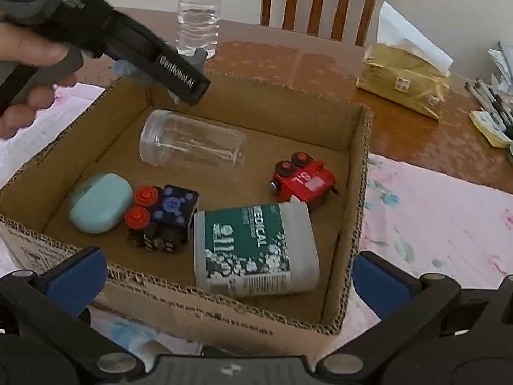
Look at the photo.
(1) Work out how far the pink floral cloth is from the camera's viewpoint. (Unit: centimetres) Leave out the unit.
Solution: 34.6
(2) Planning a pinch grasp: is the green-and-white labelled rectangular container narrower than the 3.4 centimetres finger gap? Answer yes or no.
Solution: no
(3) how far away is the green-and-white labelled rectangular container from the camera in this shot
(Unit: centimetres) Leave out the unit.
Solution: 25.2
(4) Estimate the distance between the camera and the small red toy car. (Unit: centimetres) Leave out the unit.
Solution: 32.2
(5) How far is the pale teal oval case from where the picture was taken, in centimetres? Leave out the unit.
Solution: 30.2
